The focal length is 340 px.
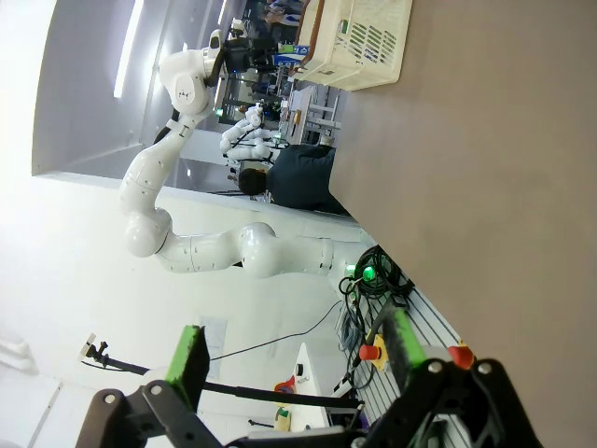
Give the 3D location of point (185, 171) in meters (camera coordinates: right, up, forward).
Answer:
(-1.834, 0.953, 5.204)

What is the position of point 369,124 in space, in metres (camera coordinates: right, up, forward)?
(0.183, 0.269, 0.820)

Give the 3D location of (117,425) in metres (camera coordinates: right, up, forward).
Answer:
(-0.056, -0.060, 0.080)

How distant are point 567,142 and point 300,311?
6.234ft

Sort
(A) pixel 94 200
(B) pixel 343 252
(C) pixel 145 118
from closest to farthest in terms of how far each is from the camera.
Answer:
(B) pixel 343 252 → (A) pixel 94 200 → (C) pixel 145 118

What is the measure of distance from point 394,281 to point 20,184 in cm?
214.7

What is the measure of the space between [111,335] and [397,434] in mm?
2360

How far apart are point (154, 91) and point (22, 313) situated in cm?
284.0

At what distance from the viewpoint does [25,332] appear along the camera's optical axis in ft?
6.163

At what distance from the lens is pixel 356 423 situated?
0.838 m

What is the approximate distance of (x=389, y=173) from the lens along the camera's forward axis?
678 millimetres

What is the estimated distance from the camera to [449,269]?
1.436 ft

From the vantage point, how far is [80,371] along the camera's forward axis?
2025mm

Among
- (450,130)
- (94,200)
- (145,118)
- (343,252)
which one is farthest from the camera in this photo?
(145,118)

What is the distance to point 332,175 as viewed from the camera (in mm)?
1100

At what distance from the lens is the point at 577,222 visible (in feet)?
0.777

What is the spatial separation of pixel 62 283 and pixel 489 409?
93.01 inches

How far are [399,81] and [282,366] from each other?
1.966 meters

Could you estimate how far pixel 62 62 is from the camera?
159.8cm

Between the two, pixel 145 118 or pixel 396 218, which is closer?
pixel 396 218

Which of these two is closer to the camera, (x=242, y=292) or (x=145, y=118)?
(x=242, y=292)

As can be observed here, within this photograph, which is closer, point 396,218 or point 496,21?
point 496,21

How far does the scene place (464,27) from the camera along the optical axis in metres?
0.431
